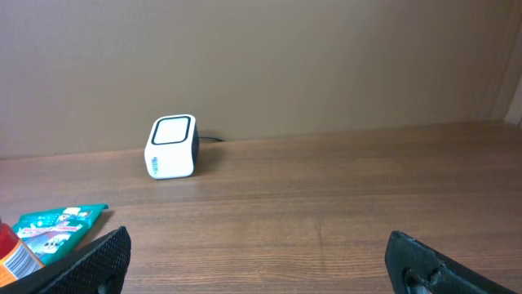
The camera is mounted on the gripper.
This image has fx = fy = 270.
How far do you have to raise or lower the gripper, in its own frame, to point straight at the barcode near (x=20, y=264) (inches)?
4.0 inches down

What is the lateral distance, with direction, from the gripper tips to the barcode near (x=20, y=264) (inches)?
7.5 inches left

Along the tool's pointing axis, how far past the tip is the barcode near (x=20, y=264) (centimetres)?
7.9 centimetres

